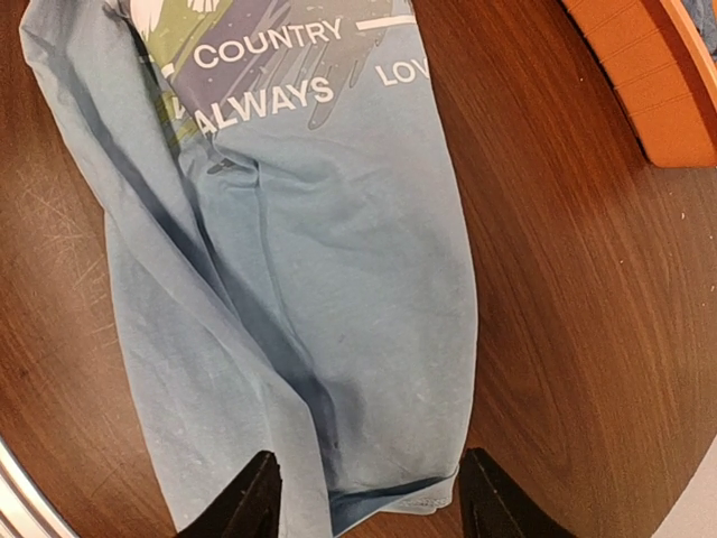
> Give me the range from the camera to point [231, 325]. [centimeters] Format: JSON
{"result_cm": 15.6}
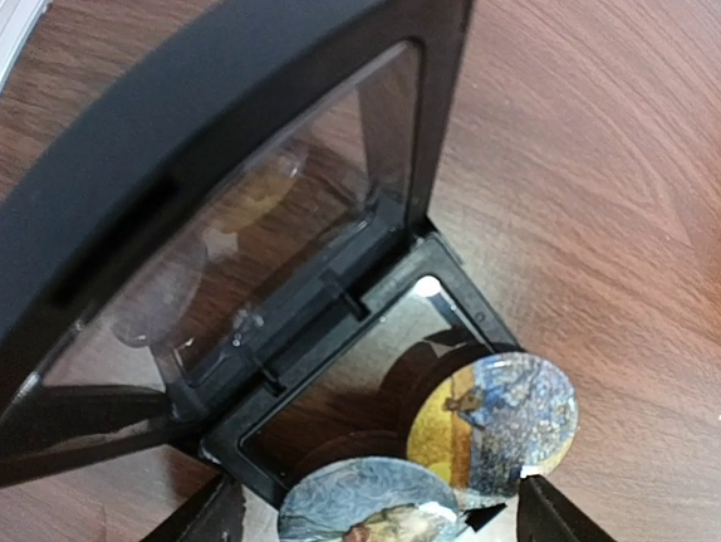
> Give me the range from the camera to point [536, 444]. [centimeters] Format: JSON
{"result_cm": 8.9}
